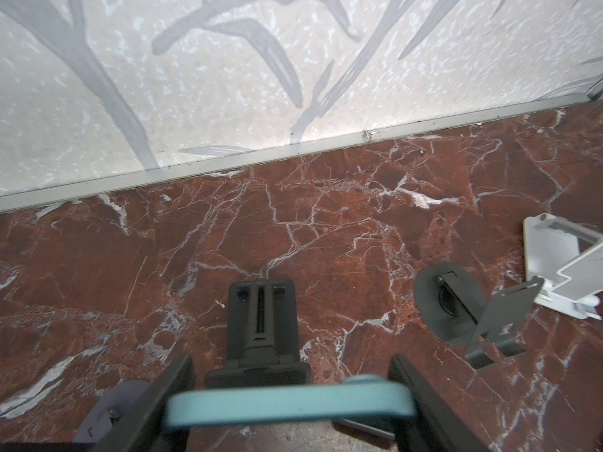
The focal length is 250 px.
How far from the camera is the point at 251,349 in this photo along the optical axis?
0.183 m

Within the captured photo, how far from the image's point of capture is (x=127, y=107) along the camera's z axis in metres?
0.267

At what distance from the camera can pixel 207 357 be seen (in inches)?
9.62

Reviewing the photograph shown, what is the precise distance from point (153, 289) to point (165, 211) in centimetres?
8.7

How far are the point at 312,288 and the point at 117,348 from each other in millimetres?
199

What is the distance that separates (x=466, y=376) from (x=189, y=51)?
1.339 ft

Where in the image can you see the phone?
(291, 403)

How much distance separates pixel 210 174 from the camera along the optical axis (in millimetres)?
328

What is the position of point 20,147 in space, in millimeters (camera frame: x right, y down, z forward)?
(-306, -80, 267)

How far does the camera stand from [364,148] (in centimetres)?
37.1

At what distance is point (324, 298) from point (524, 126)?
1.413 feet

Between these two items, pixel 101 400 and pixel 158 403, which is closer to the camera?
pixel 158 403

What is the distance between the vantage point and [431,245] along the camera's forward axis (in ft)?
1.045

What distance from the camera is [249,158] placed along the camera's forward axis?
0.356 meters

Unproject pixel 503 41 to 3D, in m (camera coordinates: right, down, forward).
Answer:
(0.270, -0.232, 0.347)

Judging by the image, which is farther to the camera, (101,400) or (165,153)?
(165,153)

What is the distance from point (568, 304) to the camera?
0.295m

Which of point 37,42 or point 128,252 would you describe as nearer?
point 37,42
